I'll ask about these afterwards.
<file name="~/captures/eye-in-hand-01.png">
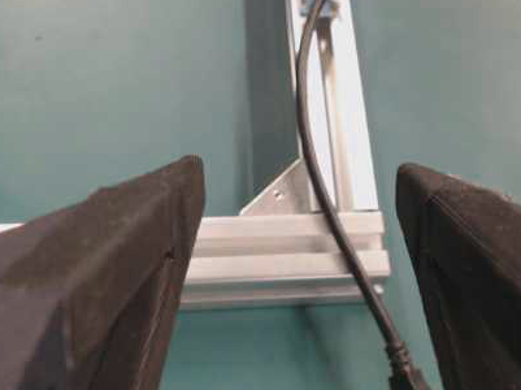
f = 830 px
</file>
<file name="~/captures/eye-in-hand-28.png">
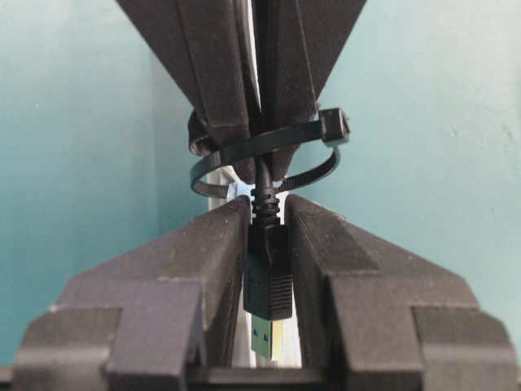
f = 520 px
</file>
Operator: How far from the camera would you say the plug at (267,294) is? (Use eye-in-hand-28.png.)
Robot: 153 mm
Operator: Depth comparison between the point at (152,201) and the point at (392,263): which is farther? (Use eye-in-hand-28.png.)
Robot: the point at (152,201)
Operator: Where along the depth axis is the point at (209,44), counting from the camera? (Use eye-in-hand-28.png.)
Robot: 100 mm
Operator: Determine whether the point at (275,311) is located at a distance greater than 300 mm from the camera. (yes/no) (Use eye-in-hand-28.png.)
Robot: no
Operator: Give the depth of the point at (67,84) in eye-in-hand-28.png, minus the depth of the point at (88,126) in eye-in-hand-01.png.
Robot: -179 mm
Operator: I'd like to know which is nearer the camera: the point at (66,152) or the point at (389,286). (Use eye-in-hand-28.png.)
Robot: the point at (389,286)
